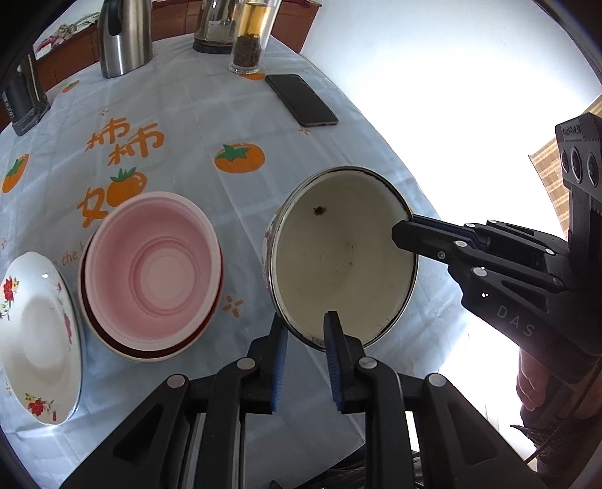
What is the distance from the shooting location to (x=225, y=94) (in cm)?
29.3

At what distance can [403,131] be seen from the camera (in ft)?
3.640

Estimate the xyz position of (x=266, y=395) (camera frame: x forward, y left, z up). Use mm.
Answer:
(67, 12, -46)

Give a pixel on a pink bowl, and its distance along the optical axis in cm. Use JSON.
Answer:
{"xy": [154, 271], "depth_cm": 18.0}

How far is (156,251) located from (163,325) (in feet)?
0.229

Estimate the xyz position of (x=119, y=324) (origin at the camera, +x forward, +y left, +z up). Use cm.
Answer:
(12.8, 13.8, -4.9)

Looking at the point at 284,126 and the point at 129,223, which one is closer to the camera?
the point at 129,223

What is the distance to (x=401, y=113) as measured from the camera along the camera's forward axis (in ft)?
3.592

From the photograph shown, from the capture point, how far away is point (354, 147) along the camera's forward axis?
33.2 centimetres

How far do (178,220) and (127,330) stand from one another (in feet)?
0.316

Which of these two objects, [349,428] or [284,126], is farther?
[284,126]

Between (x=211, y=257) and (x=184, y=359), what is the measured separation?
108 millimetres

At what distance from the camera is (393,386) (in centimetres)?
6.3

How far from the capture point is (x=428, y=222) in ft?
0.446

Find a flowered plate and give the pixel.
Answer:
(37,331)

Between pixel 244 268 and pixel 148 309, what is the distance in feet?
0.336

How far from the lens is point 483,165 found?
74.5 centimetres

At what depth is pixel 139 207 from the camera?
0.482 ft

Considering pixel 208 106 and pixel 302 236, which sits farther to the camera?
pixel 208 106
